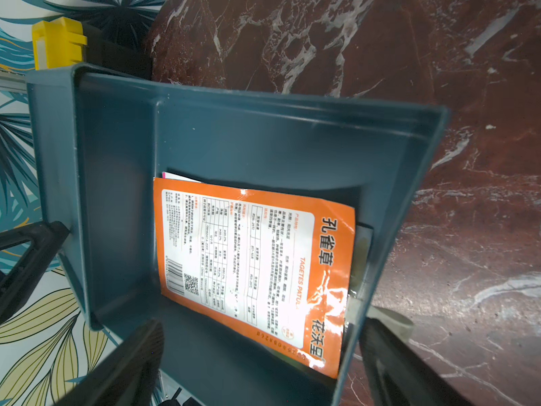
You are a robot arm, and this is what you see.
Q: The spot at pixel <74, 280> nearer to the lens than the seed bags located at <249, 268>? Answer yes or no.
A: no
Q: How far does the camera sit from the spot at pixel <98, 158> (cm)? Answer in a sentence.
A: The estimated depth of the spot at pixel <98, 158> from the camera is 15.3 cm.
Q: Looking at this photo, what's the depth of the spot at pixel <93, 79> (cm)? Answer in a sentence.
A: Along the camera's viewing axis, the spot at pixel <93, 79> is 13.5 cm out.
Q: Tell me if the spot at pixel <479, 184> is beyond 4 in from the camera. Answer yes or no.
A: yes
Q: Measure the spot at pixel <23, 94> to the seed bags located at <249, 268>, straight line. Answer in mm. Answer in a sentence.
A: Measured in 3D, the distance from the spot at pixel <23, 94> to the seed bags located at <249, 268> is 803 mm.
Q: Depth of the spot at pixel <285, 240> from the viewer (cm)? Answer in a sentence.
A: In camera coordinates, the spot at pixel <285, 240> has a depth of 14.6 cm.
